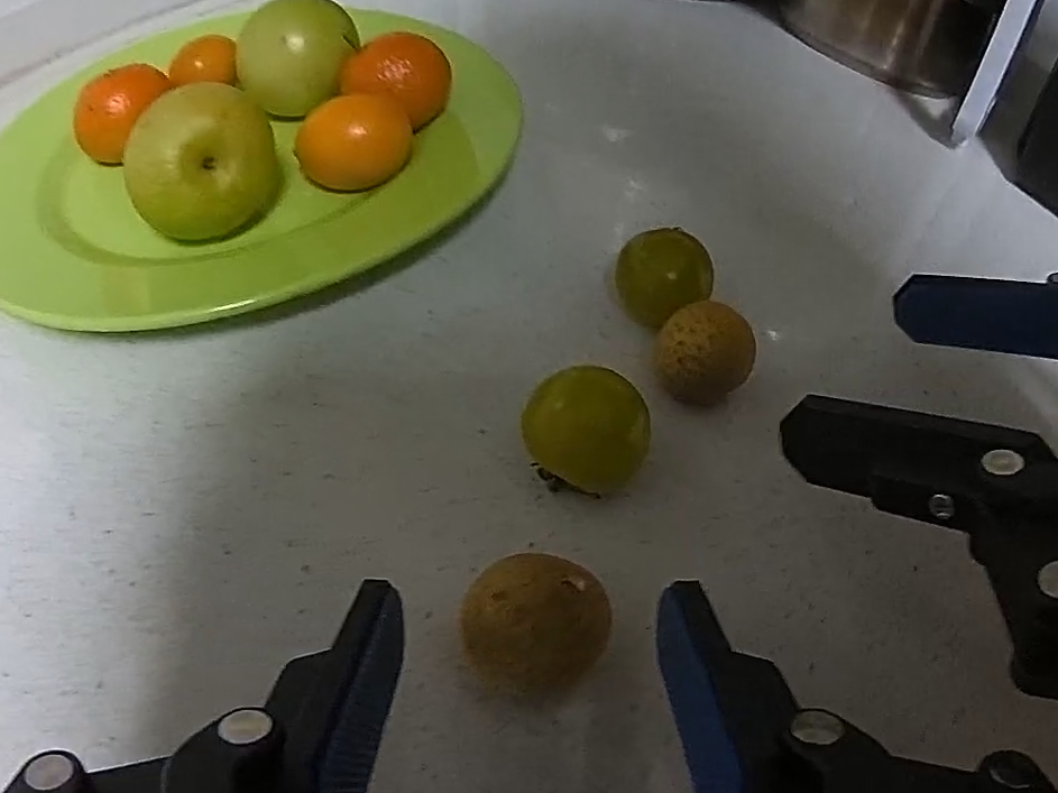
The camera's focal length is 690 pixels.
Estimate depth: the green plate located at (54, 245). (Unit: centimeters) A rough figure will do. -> ~18 cm
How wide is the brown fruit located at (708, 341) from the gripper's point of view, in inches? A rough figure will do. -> ~1 in
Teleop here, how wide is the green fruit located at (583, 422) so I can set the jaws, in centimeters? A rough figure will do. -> ~3 cm
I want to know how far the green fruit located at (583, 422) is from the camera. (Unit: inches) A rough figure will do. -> ~6 in
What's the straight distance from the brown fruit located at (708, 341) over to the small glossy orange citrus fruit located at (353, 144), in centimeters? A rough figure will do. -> ~12 cm
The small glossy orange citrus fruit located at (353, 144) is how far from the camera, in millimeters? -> ~199 mm
